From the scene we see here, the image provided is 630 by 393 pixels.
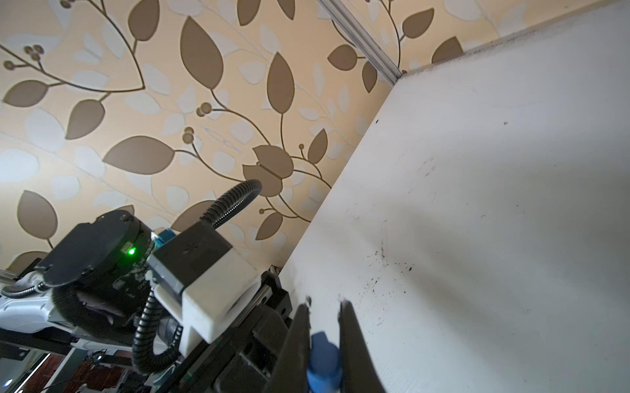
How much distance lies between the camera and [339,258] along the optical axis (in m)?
0.482

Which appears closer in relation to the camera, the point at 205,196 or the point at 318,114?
the point at 205,196

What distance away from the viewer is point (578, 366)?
0.567 ft

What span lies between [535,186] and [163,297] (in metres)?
0.365

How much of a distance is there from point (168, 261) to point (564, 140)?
1.286 ft

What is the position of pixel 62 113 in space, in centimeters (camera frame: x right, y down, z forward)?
(-60.3, -16.7, 51.0)

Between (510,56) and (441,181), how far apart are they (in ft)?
0.783

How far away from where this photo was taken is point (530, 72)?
33.5 cm

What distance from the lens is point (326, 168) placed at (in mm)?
753

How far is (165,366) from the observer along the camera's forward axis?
14.4 cm

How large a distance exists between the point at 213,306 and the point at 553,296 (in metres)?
0.283

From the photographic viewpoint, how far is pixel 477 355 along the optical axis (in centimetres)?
22.4

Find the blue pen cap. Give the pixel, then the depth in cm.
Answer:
(322,354), 7.0 cm

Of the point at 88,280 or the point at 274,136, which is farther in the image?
the point at 274,136

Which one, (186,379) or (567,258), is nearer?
(186,379)

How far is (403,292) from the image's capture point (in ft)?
1.059

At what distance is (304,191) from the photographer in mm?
743

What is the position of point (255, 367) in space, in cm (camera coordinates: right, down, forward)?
(-4.3, 10.5, 13.9)
